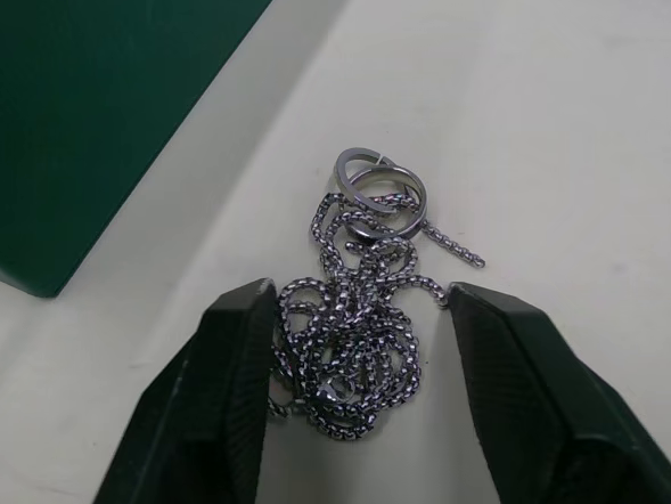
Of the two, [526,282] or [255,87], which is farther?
[255,87]

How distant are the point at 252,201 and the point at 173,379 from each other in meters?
0.06

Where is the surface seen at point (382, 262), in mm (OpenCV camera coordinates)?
(11, 3, 108)

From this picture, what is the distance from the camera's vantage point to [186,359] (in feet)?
0.22

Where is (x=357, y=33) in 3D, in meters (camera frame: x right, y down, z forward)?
(0.007, -0.074, 0.152)

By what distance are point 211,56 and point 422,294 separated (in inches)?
3.72

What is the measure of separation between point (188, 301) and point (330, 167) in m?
0.05

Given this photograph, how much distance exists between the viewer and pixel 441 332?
0.336 feet

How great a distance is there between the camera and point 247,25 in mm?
149

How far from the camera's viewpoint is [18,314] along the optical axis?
102 mm

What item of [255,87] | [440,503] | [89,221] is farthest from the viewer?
[255,87]

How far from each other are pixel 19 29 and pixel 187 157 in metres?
0.05

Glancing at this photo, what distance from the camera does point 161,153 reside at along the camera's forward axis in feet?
0.41

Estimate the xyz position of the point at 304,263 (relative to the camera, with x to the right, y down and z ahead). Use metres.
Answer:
(-0.008, 0.003, 0.110)

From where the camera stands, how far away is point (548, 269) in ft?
0.36

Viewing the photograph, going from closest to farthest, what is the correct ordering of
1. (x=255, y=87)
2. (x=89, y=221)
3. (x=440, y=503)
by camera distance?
(x=440, y=503) < (x=89, y=221) < (x=255, y=87)

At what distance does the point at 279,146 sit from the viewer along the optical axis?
127 mm

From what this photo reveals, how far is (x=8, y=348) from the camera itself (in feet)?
0.32

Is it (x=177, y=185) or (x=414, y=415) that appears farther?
(x=177, y=185)

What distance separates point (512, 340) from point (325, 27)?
4.99 inches

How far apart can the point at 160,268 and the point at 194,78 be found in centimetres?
5.9

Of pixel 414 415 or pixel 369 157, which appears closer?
pixel 414 415

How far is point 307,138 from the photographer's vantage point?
12.9 centimetres
